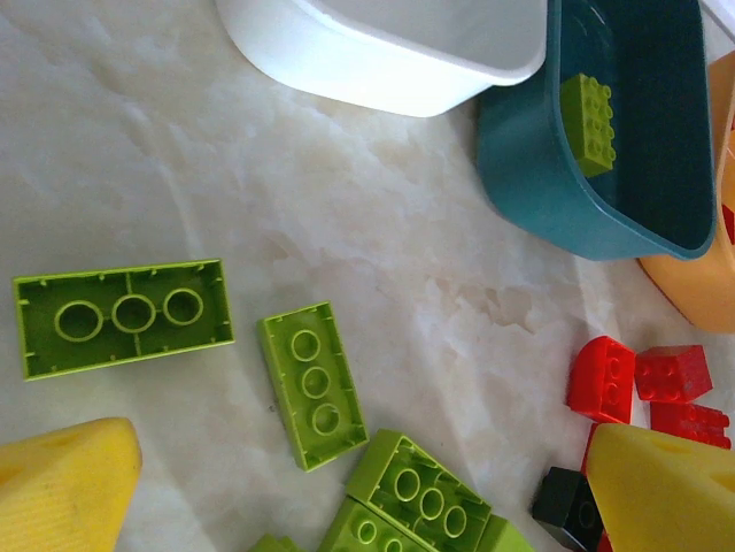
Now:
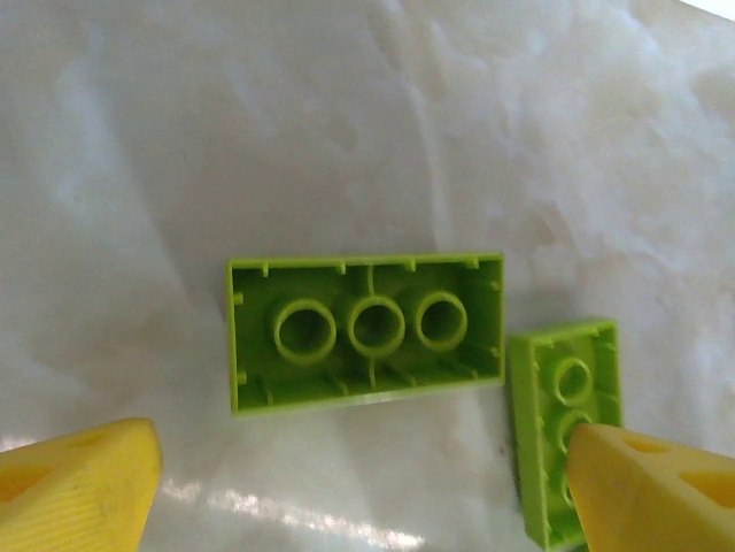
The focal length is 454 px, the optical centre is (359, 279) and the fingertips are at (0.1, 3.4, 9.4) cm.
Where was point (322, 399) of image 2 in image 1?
[95, 364]
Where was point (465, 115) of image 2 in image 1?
[204, 180]
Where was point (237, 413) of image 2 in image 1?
[27, 379]
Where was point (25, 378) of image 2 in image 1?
out of view
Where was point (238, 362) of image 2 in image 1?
[27, 345]
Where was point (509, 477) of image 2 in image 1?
[280, 427]
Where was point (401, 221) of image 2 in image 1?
[165, 252]
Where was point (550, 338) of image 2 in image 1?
[279, 316]
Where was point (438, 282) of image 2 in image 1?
[178, 282]
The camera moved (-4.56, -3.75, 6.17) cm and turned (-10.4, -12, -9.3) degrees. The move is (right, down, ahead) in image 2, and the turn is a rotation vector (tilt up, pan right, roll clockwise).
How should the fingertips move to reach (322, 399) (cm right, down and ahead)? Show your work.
In image 1: (95, 364)
Lens distortion: small
With the camera's turn undone = (95, 364) rotated by (10.4, 12, 9.3) degrees = (209, 245)
Parallax in y = 245 − 399 = -154 px
Pixels from centre = 245 − 279 = -34 px
Depth = (focal length × move down − pixels from centre × move ahead) ÷ parallax = (454 × (-3.75) − (-34) × 6.17) ÷ (-154) = (-1702.5 − (-209.78)) ÷ (-154) = -1492.72 ÷ (-154) = 9.7 cm
Right of the camera = (x − centre x) × depth ÷ focal length = (322 − 359) × 9.7 ÷ 454 = -0.8 cm
Down from the camera = (y − centre y) × depth ÷ focal length = (399 − 279) × 9.7 ÷ 454 = 2.6 cm
From the fingertips = (right, down, depth) − fingertips = (-0.8, 2.6, 9.7) − (0.1, 3.4, 9.4) = (-0.9, -0.8, 0.3) cm
Would closing now pinch that exact spot? maybe
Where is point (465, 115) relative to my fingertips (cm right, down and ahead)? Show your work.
In image 1: (204, 180)
Lens distortion: small
With the camera's turn undone = (204, 180) rotated by (10.4, 12, 9.3) degrees = (323, 79)
Parallax in x = 323 − 465 = -142 px
Pixels from centre = 323 − 359 = -36 px
Depth = (focal length × move right − pixels from centre × move ahead) ÷ parallax = (454 × (-4.56) − (-36) × 6.17) ÷ (-142) = (-2070.24 − (-222.12)) ÷ (-142) = -1848.12 ÷ (-142) = 13.0 cm
Right of the camera = (x − centre x) × depth ÷ focal length = (465 − 359) × 13.0 ÷ 454 = 3.0 cm
Down from the camera = (y − centre y) × depth ÷ focal length = (115 − 279) × 13.0 ÷ 454 = -4.7 cm
From the fingertips = (right, down, depth) − fingertips = (3.0, -4.7, 13.0) − (0.1, 3.4, 9.4) = (2.9, -8.1, 3.6) cm
Would closing now pinch that exact spot? no
